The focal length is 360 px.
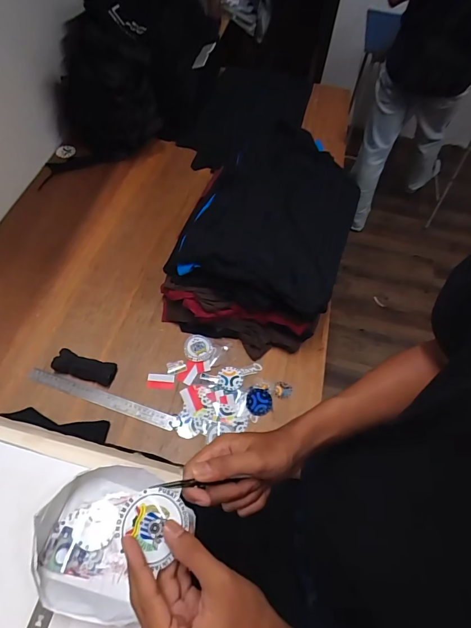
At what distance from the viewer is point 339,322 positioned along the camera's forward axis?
5.890 ft

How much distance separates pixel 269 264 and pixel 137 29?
89.0 centimetres

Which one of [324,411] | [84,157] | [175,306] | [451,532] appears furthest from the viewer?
[84,157]

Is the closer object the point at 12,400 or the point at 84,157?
the point at 12,400

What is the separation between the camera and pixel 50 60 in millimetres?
1034

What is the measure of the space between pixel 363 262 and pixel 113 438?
1.693 metres

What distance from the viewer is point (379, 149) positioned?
5.813ft

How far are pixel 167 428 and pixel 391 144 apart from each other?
5.669 feet

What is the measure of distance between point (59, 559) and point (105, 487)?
93 mm

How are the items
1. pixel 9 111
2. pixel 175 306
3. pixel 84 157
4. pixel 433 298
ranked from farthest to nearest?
pixel 433 298 > pixel 84 157 > pixel 9 111 > pixel 175 306

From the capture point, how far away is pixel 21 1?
991 mm

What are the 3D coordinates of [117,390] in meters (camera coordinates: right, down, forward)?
(-0.248, 0.161, 0.768)

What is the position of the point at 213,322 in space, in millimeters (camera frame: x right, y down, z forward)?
(-49, 18, 817)

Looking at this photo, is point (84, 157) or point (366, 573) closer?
point (366, 573)

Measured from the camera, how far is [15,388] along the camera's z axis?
2.473 feet

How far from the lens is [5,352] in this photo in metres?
0.790

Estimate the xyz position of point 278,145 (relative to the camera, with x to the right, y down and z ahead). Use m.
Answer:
(0.119, -0.466, 1.009)

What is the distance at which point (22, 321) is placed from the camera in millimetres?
824

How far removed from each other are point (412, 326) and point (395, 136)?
92.1cm

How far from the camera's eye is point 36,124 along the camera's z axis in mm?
1052

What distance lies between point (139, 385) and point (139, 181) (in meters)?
0.597

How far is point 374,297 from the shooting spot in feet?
6.265

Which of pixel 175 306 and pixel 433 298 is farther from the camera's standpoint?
pixel 433 298
